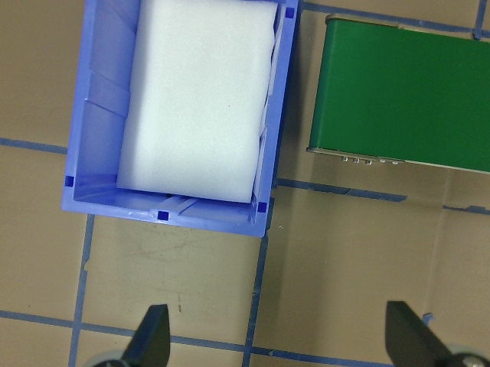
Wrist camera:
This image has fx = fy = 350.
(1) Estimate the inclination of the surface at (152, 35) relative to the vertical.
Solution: ~88°
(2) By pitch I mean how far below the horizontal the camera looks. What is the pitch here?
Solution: ~87°
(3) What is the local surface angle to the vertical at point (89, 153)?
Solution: ~2°
